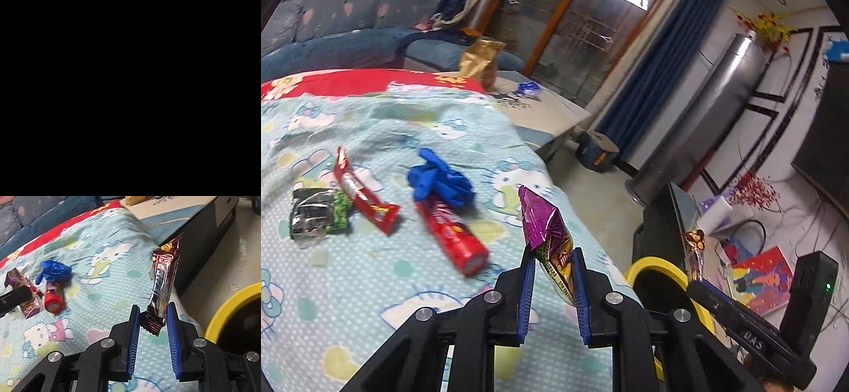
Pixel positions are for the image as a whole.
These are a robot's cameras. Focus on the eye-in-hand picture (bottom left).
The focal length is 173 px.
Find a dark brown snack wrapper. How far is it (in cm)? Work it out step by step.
Location: (163, 279)
Edges: (151, 334), (168, 242)
Apparent size = √((168 − 151)² + (334 − 242)²) = 94 px
Real size ≈ 7.2 cm
Distance = focal length × real size ÷ apparent size = 173 × 7.2 ÷ 94 = 13.3 cm
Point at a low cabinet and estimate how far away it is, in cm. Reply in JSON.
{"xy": [207, 203], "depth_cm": 79.6}
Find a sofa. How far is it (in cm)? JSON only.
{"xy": [24, 212], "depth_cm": 193.2}
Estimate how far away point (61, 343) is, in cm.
20.6
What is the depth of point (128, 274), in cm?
28.1
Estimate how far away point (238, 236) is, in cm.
119.7
